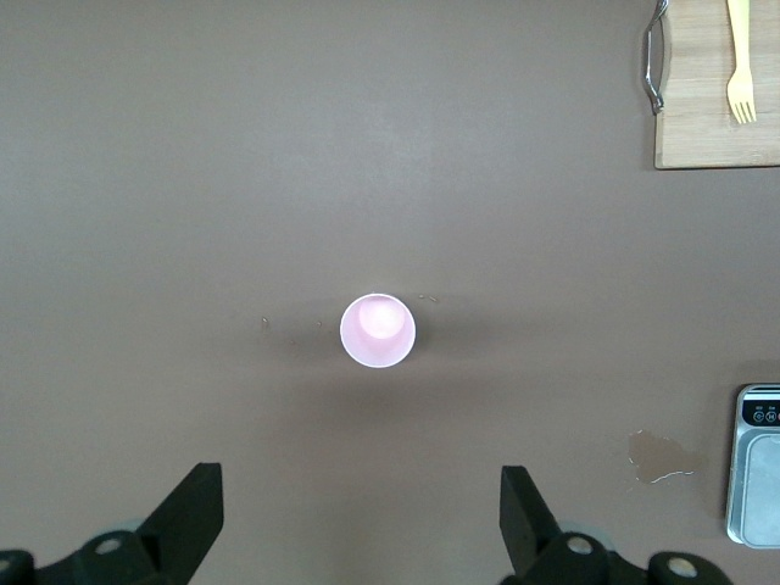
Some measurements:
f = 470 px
Q: Tell me: right or left, which way does the wet stain @ [659, 457] have to move to be centred across the width of the photo?
A: left
Q: Is the gripper opening of 9 centimetres too narrow to fit around the wet stain @ [659, 457]?
A: No
Q: For the wooden cutting board @ [700, 134] to reach the wet stain @ [659, 457], which vertical direction in the image does it need to move?
A: down
